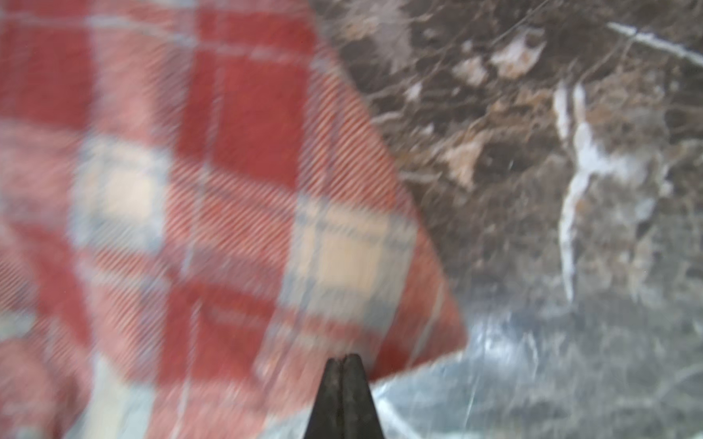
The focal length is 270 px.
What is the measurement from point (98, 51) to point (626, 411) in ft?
0.737

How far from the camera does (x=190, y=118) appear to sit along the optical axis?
9.0 cm

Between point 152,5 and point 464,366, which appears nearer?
point 152,5

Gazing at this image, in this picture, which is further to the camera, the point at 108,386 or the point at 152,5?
the point at 108,386

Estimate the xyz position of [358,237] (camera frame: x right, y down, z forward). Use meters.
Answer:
(0.003, 0.007, 0.102)

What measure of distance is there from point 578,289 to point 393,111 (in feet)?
0.299

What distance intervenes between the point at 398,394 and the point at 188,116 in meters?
0.132

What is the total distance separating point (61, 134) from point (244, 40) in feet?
0.231

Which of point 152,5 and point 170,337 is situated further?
point 170,337

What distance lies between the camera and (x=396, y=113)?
0.100 metres

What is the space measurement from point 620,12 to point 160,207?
0.164 meters

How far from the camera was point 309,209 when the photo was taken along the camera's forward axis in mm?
101

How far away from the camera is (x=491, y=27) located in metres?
0.091

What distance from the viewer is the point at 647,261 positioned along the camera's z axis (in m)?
0.094

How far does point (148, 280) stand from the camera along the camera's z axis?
0.101 metres

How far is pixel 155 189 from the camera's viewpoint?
9.3 centimetres

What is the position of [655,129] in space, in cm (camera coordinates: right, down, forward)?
(9.8, -2.7, 8.8)

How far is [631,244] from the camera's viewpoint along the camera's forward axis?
94 millimetres

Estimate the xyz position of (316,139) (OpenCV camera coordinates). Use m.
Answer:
(-0.013, -0.027, 0.098)

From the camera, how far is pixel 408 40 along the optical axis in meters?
0.096
